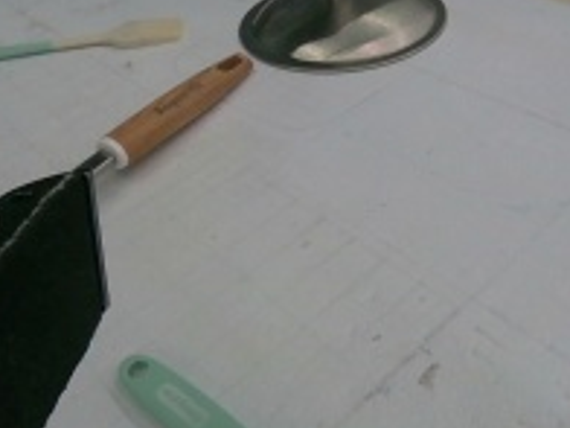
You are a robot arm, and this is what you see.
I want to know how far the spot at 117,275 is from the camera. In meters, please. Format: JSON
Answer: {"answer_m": 0.286}
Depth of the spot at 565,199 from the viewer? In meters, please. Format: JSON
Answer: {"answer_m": 0.280}
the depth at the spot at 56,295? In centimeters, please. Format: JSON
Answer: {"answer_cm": 8.4}
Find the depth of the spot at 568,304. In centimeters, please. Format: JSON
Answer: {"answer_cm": 23.9}
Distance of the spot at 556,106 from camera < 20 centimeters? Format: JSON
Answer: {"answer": false}
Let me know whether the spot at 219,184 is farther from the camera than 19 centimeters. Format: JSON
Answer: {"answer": true}
